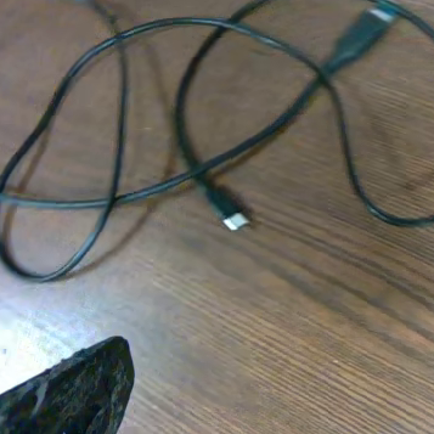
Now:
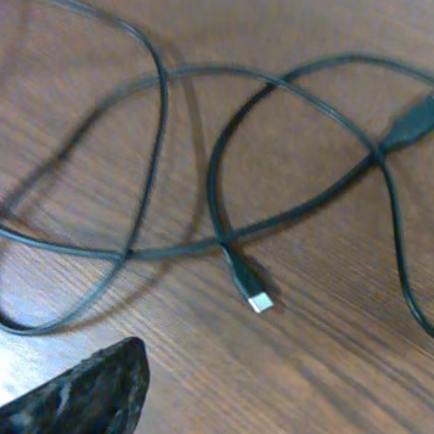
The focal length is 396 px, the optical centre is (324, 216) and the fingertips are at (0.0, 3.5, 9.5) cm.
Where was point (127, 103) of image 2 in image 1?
[93, 70]
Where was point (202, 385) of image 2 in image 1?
[197, 299]
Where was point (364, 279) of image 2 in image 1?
[324, 187]
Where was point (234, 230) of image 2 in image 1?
[202, 164]
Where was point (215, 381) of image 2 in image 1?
[208, 293]
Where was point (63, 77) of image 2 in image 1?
[32, 56]
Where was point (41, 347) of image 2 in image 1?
[60, 289]
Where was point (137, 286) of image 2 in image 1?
[129, 226]
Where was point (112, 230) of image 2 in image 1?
[98, 183]
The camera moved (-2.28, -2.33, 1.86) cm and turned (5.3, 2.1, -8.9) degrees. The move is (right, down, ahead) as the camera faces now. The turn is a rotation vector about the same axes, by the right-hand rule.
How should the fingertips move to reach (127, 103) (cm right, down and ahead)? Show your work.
Match in image 1: (93, 70)
Lens distortion: small
Corrected for the turn = (93, 70) rotated by (-5.3, -2.1, 8.9) degrees = (104, 73)
Disparity in y = 73 - 103 = -30 px
Pixels from centre = 73 - 216 = -143 px
Depth = (focal length · move down - pixels from centre · move ahead) / disparity = (396 · (-2.33) - (-143) · 1.86) / (-30) = (-922.68 - (-265.98)) / (-30) = -656.7 / (-30) = 21.9 cm
Right of the camera = (x - centre x) · depth / focal length = (127 - 324) · 21.9 / 396 = -10.9 cm
Down from the camera = (y - centre y) · depth / focal length = (103 - 216) · 21.9 / 396 = -6.2 cm
Offset = (right, down, depth) - fingertips = (-10.9, -6.2, 21.9) - (0.0, 3.5, 9.5) = (-10.9, -9.7, 12.4) cm
Would closing now pinch that exact spot? no
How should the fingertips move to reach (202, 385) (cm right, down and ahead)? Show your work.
Match in image 1: (197, 299)
Lens distortion: small
Corrected for the turn = (197, 299) rotated by (-5.3, -2.1, 8.9) degrees = (163, 317)
Disparity in y = 317 - 385 = -68 px
Pixels from centre = 317 - 216 = 101 px
Depth = (focal length · move down - pixels from centre · move ahead) / disparity = (396 · (-2.33) - 101 · 1.86) / (-68) = (-922.68 - 187.86) / (-68) = -1110.54 / (-68) = 16.3 cm
Right of the camera = (x - centre x) · depth / focal length = (202 - 324) · 16.3 / 396 = -5.0 cm
Down from the camera = (y - centre y) · depth / focal length = (385 - 216) · 16.3 / 396 = 7.0 cm
Offset = (right, down, depth) - fingertips = (-5.0, 7.0, 16.3) - (0.0, 3.5, 9.5) = (-5.0, 3.5, 6.8) cm
Would closing now pinch that exact spot? no
